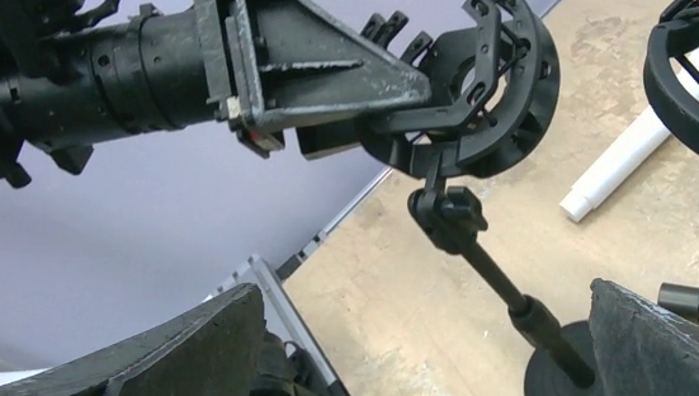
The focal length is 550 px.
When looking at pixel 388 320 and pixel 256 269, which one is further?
pixel 256 269

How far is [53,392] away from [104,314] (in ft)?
2.374

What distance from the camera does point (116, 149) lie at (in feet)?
2.158

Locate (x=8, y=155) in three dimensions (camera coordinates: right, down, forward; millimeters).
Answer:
(-168, -20, 300)

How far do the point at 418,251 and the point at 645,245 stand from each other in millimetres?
249

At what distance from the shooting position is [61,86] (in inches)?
11.17

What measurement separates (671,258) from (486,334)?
18.0cm

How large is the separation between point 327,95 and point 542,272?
0.336 m

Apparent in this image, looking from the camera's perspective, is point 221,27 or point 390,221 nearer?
point 221,27

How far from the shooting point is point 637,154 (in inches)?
19.40

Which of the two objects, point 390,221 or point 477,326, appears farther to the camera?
point 390,221

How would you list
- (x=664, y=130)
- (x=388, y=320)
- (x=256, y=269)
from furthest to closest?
(x=256, y=269), (x=388, y=320), (x=664, y=130)

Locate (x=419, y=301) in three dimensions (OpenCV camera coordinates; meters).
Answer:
(0.076, 0.111, 0.583)

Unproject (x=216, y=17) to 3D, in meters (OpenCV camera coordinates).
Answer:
(-0.059, -0.082, 0.266)

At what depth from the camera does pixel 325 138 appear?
1.066ft

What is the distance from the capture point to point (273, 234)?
0.789 meters

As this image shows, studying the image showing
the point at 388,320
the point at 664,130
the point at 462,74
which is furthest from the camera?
the point at 388,320

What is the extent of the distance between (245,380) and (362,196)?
0.649 m

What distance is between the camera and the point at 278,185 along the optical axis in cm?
75.7

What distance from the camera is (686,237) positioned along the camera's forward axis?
0.440 metres

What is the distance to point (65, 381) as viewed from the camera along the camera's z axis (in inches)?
3.39

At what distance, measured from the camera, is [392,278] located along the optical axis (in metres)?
0.627

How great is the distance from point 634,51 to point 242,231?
1.781 feet
